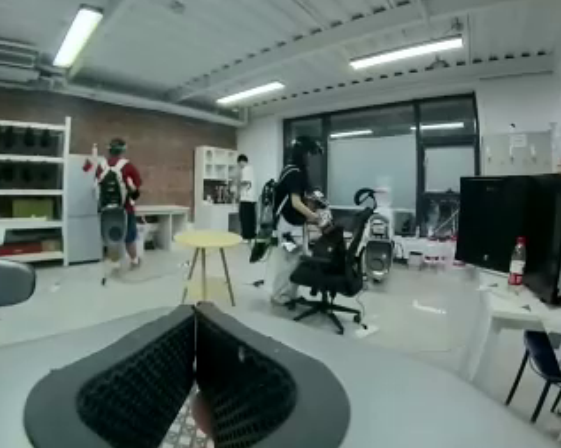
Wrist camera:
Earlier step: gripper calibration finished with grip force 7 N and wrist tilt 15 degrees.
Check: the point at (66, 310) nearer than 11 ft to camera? Yes.
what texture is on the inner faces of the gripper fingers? They have a black grid-like, bumpy texture.
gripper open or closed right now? It's closed, with the fingertips together.
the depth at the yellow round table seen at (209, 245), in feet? Approximately 6.7 ft.
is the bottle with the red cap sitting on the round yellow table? No, it's on the white table at the right.
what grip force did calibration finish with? 7 N
